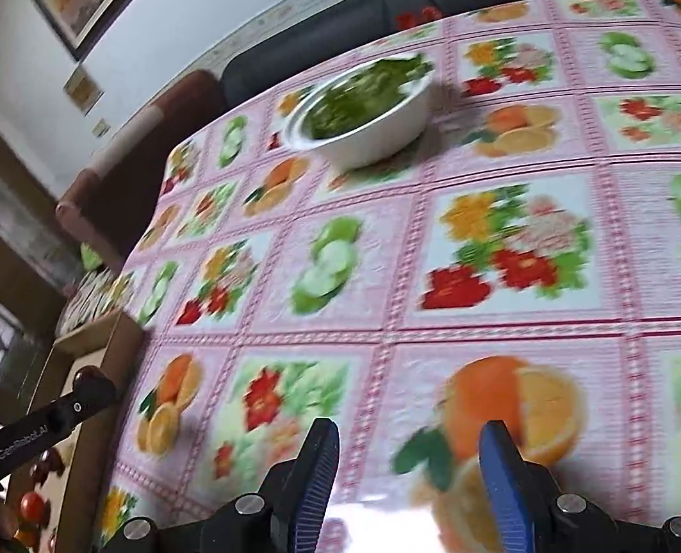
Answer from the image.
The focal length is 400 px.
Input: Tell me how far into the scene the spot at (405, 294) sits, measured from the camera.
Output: 8.7 inches.
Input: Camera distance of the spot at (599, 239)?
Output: 6.8 inches.
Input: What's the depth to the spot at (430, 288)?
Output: 8.4 inches.
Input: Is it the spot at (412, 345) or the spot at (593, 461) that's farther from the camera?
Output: The spot at (412, 345).
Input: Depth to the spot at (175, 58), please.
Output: 68.1 inches.
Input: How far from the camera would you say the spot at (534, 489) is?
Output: 2.8 inches.
